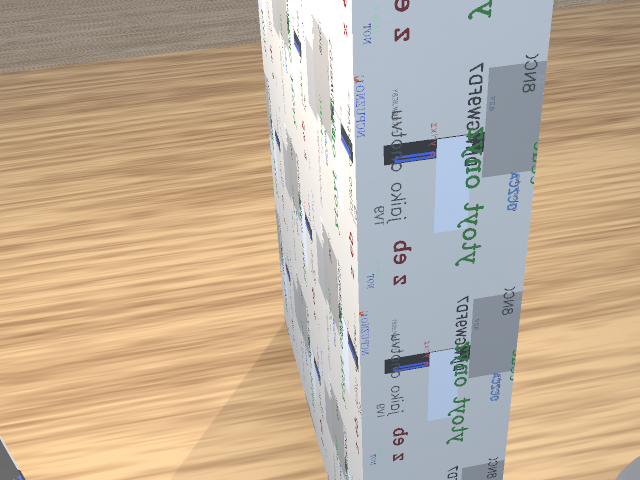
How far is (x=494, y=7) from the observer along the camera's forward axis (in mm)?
227

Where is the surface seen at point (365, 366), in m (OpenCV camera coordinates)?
(0.015, 0.041, 0.286)

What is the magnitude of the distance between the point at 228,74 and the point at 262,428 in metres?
0.460

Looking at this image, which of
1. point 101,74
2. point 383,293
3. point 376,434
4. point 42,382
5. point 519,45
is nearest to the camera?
point 519,45

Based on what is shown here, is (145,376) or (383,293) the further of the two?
(145,376)

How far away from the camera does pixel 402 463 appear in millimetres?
315

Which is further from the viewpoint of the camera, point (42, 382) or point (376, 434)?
point (42, 382)

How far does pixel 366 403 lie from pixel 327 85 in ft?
0.347

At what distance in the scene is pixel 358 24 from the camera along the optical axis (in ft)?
0.729

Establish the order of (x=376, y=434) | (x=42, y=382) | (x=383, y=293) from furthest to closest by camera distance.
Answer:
(x=42, y=382) > (x=376, y=434) > (x=383, y=293)

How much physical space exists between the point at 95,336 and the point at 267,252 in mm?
127

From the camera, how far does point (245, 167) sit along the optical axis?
2.248 ft

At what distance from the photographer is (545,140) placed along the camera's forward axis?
700mm

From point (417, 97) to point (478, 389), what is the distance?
0.375 ft

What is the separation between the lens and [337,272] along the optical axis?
0.995 feet

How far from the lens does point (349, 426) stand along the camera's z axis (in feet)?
1.080

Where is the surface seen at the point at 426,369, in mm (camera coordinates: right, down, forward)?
(35, 43, 292)

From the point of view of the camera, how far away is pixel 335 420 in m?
0.366

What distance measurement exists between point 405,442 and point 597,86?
555mm

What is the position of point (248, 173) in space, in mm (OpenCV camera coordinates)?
(-55, -51, 677)

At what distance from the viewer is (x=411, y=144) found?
24.4 cm

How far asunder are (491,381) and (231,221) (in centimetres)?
34.7

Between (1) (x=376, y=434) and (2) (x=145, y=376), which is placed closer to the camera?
(1) (x=376, y=434)
